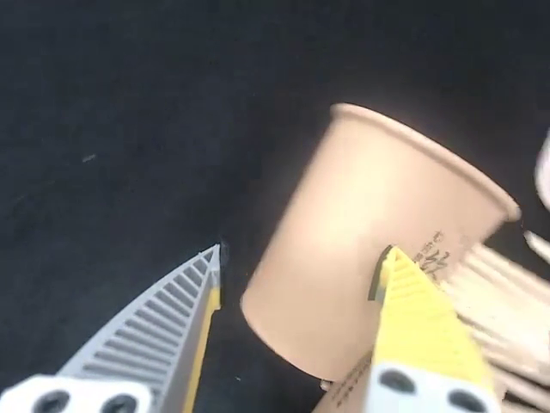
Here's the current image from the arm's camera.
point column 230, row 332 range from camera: 18.2 centimeters
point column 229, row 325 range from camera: 18.2 centimeters
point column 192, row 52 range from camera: 17.3 centimeters
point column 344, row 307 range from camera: 13.5 centimeters
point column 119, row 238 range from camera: 17.6 centimeters
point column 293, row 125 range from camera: 17.7 centimeters
